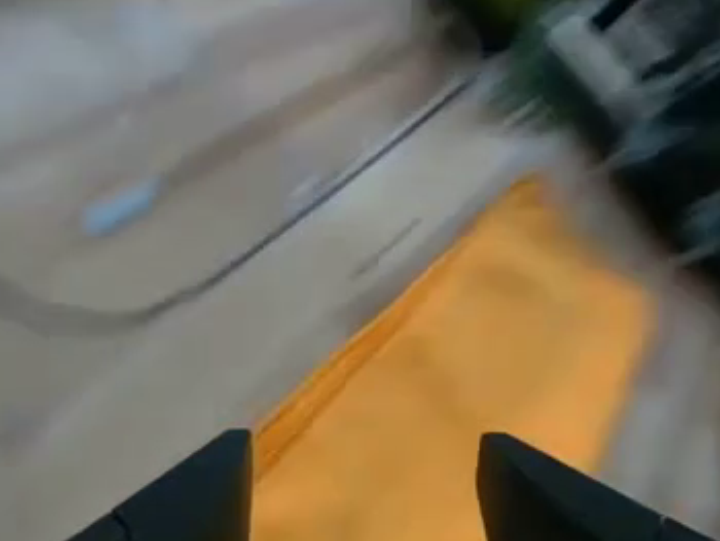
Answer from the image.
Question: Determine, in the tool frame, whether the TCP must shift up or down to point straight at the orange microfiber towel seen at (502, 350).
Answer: down

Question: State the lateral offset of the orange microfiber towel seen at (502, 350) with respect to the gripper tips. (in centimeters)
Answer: right 10.0cm

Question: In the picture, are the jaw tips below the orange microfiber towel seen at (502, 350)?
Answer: yes

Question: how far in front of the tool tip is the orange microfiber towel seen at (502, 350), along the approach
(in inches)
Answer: ~11.0in

